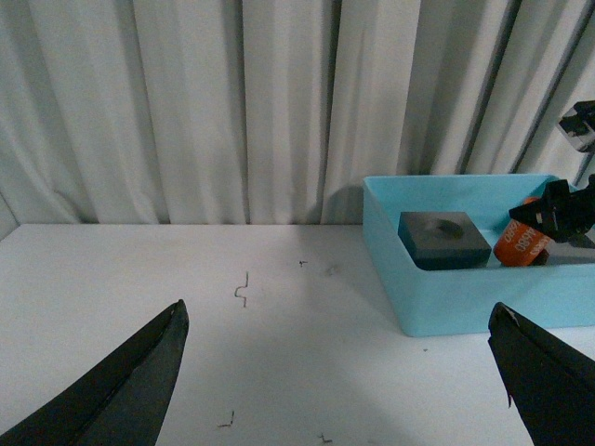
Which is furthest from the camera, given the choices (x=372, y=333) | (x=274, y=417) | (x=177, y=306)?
(x=372, y=333)

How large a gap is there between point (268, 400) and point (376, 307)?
184mm

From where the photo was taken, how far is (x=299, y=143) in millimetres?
550

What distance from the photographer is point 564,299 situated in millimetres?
411

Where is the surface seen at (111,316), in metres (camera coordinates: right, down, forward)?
(-0.229, 0.108, 0.453)

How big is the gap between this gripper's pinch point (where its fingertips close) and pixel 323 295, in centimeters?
39.5

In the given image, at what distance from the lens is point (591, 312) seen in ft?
1.406

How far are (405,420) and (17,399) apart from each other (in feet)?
1.228

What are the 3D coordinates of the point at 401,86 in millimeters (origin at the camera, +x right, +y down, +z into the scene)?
(142, -193, 504)

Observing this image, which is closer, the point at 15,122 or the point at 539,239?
the point at 539,239

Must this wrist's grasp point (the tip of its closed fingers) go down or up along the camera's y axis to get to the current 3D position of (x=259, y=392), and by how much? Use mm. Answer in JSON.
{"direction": "down", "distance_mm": 142}

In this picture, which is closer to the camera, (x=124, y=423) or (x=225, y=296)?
(x=124, y=423)

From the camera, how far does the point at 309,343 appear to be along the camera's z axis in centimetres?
42.2

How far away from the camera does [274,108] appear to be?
1.674 feet

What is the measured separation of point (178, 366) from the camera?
95 mm

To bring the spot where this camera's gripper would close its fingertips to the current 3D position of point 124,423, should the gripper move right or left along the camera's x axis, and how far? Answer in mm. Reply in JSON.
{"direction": "left", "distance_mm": 42}

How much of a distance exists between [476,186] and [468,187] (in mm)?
14

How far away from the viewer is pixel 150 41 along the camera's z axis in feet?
1.518

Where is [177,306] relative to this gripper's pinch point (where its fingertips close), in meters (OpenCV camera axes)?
(-0.040, -0.001, -0.006)

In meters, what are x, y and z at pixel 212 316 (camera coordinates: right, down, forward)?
(-0.104, 0.108, 0.455)

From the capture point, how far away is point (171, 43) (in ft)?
1.519

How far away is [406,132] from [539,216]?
0.221 metres

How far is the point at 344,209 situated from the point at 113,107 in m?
0.376

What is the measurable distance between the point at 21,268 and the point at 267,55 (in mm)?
452

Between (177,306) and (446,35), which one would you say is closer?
(177,306)

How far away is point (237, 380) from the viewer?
0.379m

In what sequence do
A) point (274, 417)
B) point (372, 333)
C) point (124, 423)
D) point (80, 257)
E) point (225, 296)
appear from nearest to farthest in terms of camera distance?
point (124, 423) → point (274, 417) → point (372, 333) → point (225, 296) → point (80, 257)
